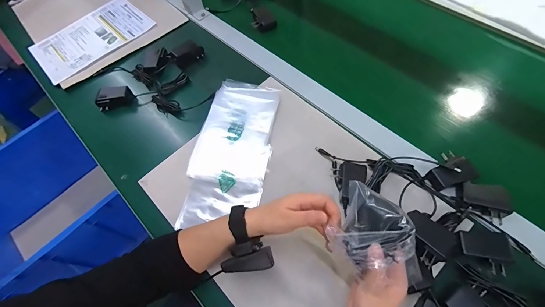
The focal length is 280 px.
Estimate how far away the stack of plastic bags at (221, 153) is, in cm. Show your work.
Opposite edges: (235, 80), (202, 223)
Real size ≈ 29.0 cm
Size in pixels = √((235 - 202)² + (223 - 80)²) = 147 px
Distance from the camera = focal length × real size / size in pixels = 280 × 29.0 / 147 = 55.2 cm
